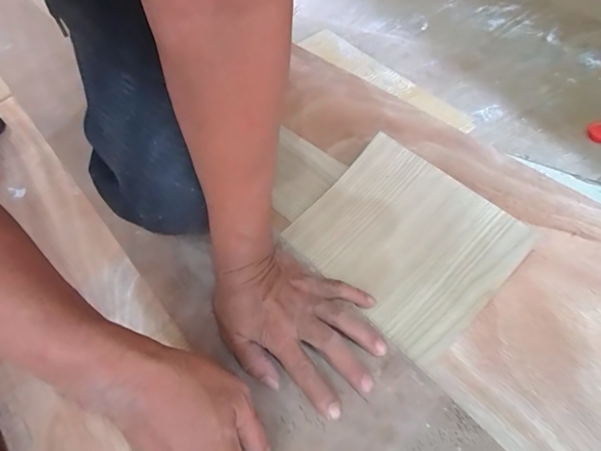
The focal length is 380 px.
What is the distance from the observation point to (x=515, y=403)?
1.030ft

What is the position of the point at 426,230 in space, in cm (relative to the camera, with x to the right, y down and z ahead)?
(13.6, 0.6, 41.0)

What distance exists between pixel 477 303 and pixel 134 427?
0.305 meters

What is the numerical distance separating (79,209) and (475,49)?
83.3cm

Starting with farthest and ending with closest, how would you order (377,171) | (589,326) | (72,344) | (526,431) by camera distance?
1. (377,171)
2. (589,326)
3. (526,431)
4. (72,344)

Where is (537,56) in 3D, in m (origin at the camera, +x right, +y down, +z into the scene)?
(0.494, -0.353, 0.792)

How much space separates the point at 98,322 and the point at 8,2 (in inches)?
37.96

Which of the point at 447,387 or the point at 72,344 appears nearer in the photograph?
the point at 72,344

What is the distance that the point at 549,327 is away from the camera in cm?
34.3

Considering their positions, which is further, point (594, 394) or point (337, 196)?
point (337, 196)

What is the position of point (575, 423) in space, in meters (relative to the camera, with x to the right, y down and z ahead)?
(0.217, 0.157, 0.301)

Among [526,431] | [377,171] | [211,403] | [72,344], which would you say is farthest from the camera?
[377,171]

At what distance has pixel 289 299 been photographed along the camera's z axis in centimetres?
34.3

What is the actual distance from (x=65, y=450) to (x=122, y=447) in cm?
4.9

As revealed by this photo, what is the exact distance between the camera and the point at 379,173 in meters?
0.449

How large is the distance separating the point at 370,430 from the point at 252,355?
0.113 meters

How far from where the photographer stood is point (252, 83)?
218 millimetres

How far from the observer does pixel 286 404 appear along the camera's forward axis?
32.2cm

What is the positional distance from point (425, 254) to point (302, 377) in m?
0.181

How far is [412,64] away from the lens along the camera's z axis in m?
0.827

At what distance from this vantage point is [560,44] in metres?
0.796

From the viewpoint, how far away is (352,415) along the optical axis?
31.3 cm

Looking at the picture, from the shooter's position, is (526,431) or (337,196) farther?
(337,196)
